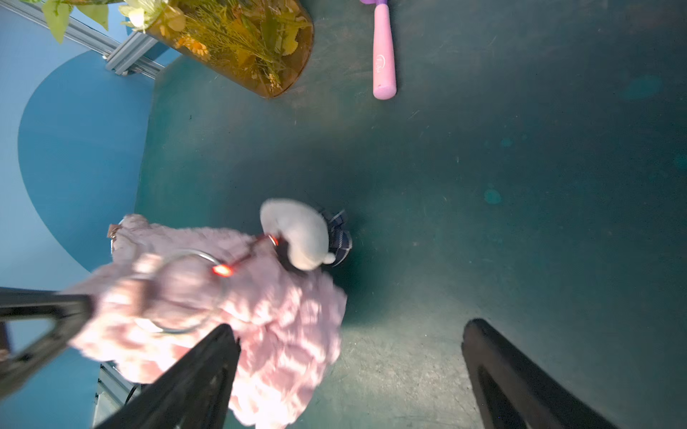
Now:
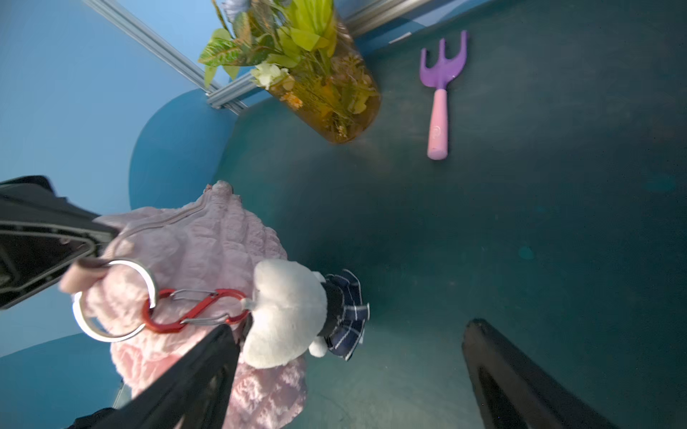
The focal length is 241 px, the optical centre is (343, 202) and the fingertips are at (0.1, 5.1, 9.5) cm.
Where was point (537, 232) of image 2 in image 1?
[503, 170]
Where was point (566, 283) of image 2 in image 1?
[537, 225]
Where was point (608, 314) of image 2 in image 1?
[584, 254]
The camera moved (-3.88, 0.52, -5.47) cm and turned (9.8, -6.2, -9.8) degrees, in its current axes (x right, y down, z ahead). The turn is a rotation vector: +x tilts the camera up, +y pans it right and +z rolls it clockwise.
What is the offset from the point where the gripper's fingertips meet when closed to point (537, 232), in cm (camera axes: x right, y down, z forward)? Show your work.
In image 1: (503, 170)
Lens distortion: small, but non-square pixels can throw off triangulation
Estimated depth ≈ 24.9 cm
Right of the camera = (x − centre x) × depth ÷ focal length = (537 − 343) × 24.9 ÷ 241 = 20.0 cm
Down from the camera = (y − centre y) × depth ÷ focal length = (232 − 202) × 24.9 ÷ 241 = 3.1 cm
Offset = (right, down, depth) − fingertips = (20.0, 3.1, 24.9) − (0.1, 5.1, 9.5) = (19.9, -2.0, 15.4) cm
Is that point where the fingertips would close? no
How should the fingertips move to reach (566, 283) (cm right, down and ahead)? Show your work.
In image 1: (537, 225)
Lens distortion: small, but non-square pixels can throw off triangulation
Estimated depth ≈ 22.3 cm
Right of the camera ≈ 20.7 cm
Down from the camera ≈ 7.1 cm
Offset = (right, down, depth) − fingertips = (20.7, 7.1, 22.3) − (0.1, 5.1, 9.5) = (20.6, 2.0, 12.8) cm
Is that point where the fingertips would close? no
